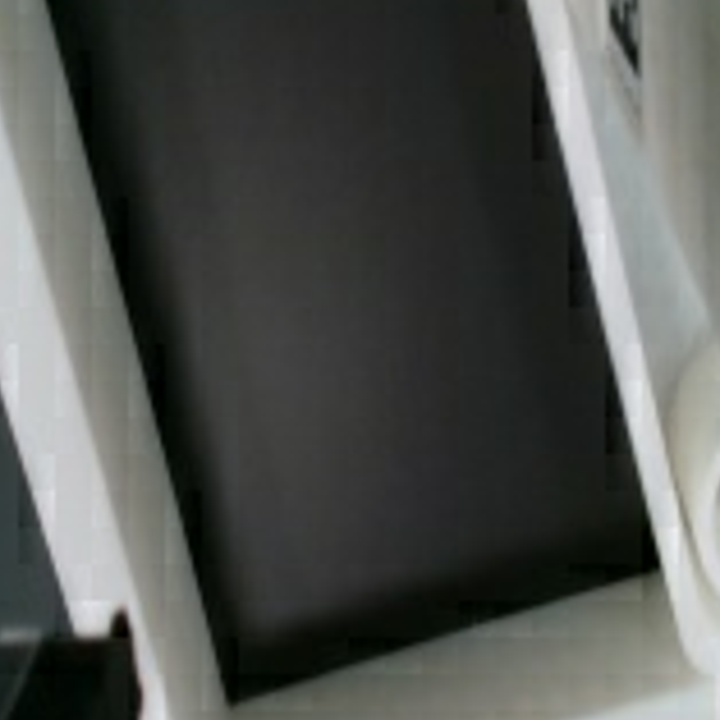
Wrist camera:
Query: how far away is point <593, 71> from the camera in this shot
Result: Roughly 18.4 centimeters
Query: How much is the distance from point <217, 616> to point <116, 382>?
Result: Roughly 6.0 centimeters
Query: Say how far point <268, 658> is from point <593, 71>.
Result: Roughly 14.8 centimeters
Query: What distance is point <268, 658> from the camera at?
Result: Roughly 24.6 centimeters
